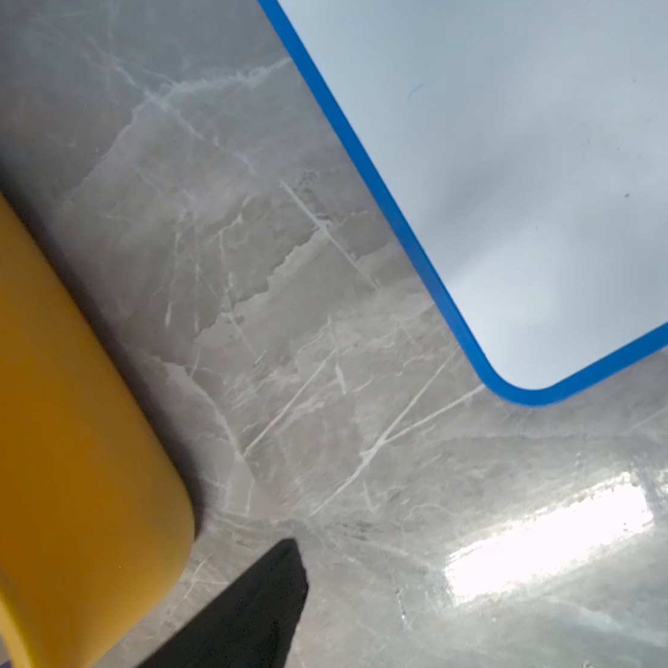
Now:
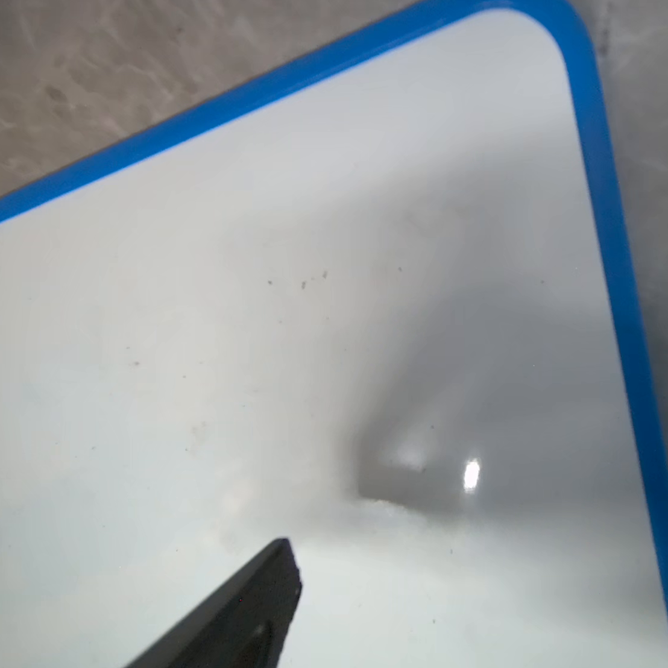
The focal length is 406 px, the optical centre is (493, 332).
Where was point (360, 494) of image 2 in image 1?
out of view
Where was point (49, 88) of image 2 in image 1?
[174, 623]
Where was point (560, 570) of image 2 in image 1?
out of view
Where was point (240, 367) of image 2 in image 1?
out of view
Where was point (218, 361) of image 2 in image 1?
out of view
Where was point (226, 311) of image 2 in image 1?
out of view
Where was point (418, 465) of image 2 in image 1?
out of view
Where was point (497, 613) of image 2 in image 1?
out of view
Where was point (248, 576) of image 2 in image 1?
on the gripper
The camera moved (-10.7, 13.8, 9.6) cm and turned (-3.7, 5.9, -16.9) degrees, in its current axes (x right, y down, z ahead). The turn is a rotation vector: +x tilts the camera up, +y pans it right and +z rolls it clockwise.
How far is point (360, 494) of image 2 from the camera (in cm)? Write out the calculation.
In image 1: out of view, so can't triangulate
Estimated depth ≈ 11.6 cm
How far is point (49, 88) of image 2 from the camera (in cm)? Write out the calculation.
In image 1: (174, 623)
Lens distortion: small, but non-square pixels can throw off triangulation
Estimated depth ≈ 11.2 cm
